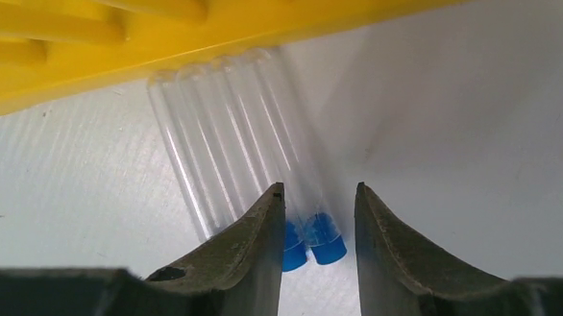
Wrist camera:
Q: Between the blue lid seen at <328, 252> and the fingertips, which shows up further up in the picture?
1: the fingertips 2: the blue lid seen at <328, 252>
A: 1
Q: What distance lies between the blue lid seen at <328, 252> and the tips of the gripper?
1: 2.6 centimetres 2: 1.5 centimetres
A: 1
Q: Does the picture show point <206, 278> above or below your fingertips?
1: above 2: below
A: 2
